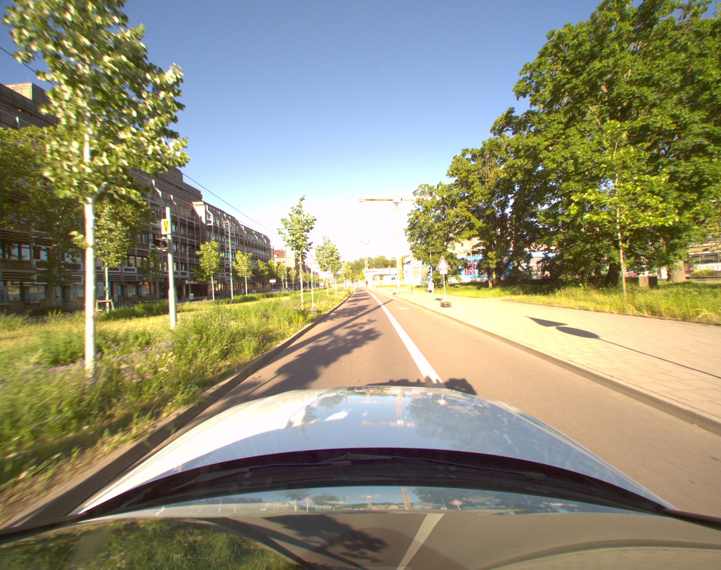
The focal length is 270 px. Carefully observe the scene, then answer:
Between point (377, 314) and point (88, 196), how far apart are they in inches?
438

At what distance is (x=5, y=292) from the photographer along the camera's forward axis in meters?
27.2

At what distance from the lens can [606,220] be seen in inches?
506

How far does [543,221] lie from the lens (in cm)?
1591

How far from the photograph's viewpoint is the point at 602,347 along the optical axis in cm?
539

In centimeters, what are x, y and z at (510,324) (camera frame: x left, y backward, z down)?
(-457, -850, 129)

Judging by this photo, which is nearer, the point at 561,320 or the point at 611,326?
the point at 611,326

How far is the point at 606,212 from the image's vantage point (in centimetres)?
1296

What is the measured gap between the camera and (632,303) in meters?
10.4

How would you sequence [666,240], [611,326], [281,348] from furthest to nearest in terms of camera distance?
[666,240], [611,326], [281,348]

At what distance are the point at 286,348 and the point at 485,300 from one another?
15.3m

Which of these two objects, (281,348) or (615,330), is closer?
(281,348)

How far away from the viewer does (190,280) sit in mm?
42664

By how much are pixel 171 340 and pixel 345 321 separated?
21.5 feet

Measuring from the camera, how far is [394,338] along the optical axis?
746cm

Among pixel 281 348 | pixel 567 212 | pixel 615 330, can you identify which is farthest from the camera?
pixel 567 212

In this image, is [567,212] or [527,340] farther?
[567,212]

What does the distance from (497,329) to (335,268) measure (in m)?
25.3

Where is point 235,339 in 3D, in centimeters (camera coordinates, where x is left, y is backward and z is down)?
(278, -575, 117)

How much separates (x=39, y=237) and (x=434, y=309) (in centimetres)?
3918

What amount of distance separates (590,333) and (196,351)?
8.80 metres

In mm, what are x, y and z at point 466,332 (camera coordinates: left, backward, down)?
(-3094, -8268, 1491)

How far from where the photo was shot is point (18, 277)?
27.4 m
